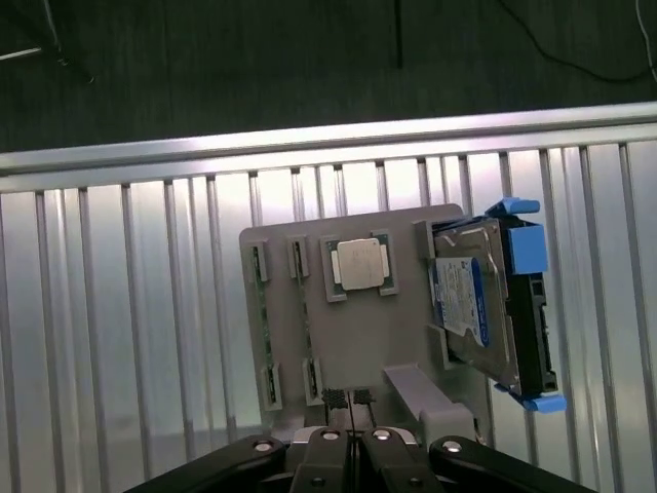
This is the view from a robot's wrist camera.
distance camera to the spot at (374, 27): 49.8 in
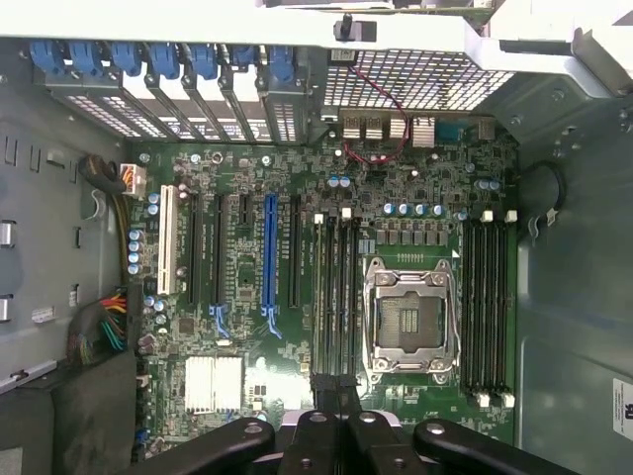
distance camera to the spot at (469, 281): 12.7 in
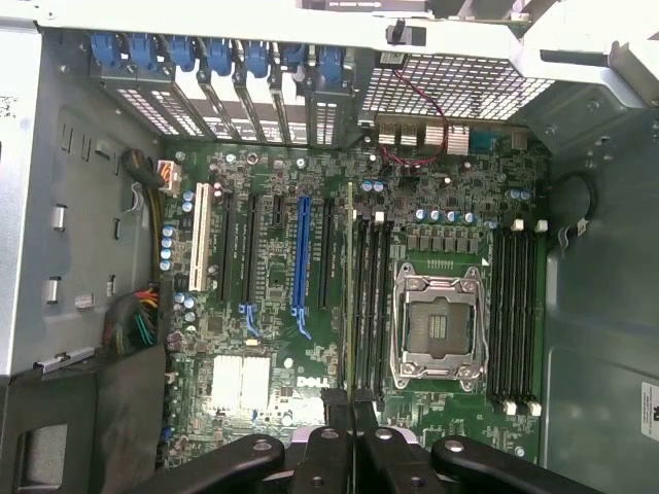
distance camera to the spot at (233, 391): 12.6 in
